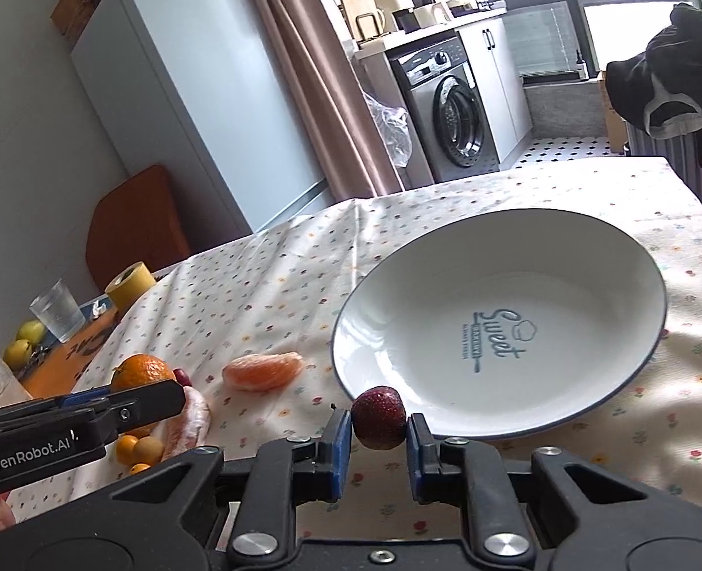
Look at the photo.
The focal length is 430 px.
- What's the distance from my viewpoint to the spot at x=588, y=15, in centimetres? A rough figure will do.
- The camera is 192 cm from the spot at x=588, y=15.
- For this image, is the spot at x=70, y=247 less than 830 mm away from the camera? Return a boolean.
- False
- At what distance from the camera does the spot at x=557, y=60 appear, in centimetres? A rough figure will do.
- Roughly 223 cm.
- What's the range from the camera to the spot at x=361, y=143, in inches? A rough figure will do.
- 52 in from the camera.
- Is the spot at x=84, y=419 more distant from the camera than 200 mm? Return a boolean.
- False
